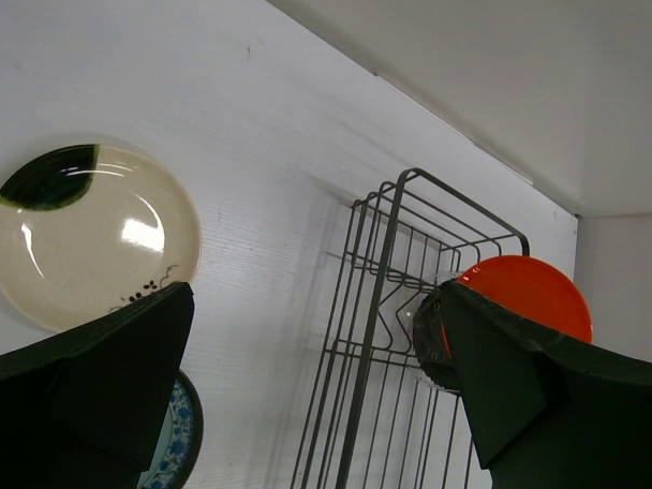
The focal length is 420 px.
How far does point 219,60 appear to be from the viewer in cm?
40.7

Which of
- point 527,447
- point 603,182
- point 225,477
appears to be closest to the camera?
point 527,447

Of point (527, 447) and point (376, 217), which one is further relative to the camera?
point (376, 217)

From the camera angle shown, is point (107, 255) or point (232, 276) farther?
point (232, 276)

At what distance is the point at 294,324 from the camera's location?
1.474 feet

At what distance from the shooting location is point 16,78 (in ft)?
1.013

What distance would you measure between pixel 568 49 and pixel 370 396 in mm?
450

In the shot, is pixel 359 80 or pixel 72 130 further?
pixel 359 80

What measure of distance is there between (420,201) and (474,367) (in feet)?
1.521

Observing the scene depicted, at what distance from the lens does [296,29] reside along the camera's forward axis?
464 millimetres

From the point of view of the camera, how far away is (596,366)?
7.0 centimetres

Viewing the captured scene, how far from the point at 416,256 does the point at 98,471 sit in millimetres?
515

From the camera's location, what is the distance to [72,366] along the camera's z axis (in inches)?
3.15

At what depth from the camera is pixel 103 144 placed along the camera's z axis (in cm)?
34.2

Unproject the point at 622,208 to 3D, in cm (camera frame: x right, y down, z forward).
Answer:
(60.4, -7.3, 83.9)

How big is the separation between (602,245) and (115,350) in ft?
3.379

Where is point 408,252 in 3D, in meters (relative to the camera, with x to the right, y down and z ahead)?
(0.110, 0.011, 0.562)

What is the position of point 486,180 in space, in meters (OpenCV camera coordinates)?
(0.264, -0.105, 0.686)

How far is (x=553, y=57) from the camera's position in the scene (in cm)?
45.9

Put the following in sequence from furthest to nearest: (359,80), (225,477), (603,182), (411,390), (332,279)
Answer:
(603,182) > (411,390) > (359,80) > (332,279) > (225,477)

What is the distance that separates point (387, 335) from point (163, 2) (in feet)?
1.415

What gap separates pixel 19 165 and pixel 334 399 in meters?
0.373

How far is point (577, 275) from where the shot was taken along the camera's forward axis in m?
0.901
